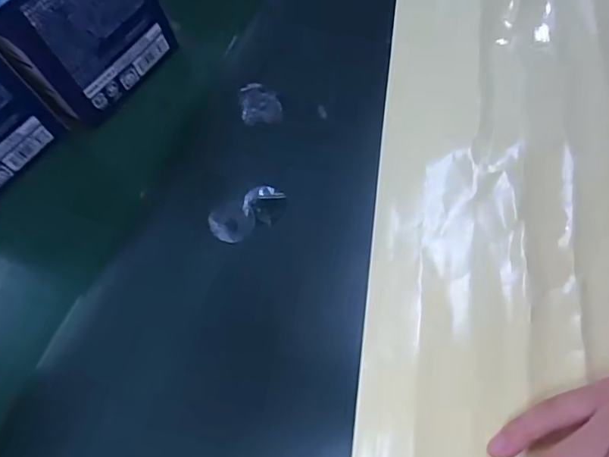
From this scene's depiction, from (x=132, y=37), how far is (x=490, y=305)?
0.869 ft

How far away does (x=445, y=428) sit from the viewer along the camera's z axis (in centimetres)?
28.6

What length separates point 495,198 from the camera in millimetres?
267

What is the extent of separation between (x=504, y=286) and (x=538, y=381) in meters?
0.06

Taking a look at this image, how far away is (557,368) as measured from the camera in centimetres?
26.7

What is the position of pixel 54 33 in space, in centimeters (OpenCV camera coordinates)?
(-12.2, -9.8, 25.8)

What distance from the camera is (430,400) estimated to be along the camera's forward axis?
292 mm

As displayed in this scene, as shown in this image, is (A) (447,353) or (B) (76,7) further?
(A) (447,353)

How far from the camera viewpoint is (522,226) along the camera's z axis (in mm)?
260

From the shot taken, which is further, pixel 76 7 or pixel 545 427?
pixel 76 7

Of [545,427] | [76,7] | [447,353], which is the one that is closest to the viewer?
[545,427]

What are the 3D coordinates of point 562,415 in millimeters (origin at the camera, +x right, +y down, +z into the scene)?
(117, 84, 210)

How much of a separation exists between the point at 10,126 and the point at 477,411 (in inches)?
12.02

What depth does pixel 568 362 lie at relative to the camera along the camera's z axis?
0.26 metres

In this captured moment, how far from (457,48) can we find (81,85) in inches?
14.25

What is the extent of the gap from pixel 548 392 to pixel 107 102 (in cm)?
31.0

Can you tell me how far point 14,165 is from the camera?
0.30 m

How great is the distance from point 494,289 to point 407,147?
398 millimetres

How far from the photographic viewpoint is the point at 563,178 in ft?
0.87

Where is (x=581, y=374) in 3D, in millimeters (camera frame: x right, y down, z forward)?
(157, 82, 260)

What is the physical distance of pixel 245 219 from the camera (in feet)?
0.92

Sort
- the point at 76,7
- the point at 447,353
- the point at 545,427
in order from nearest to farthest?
the point at 545,427 < the point at 76,7 < the point at 447,353
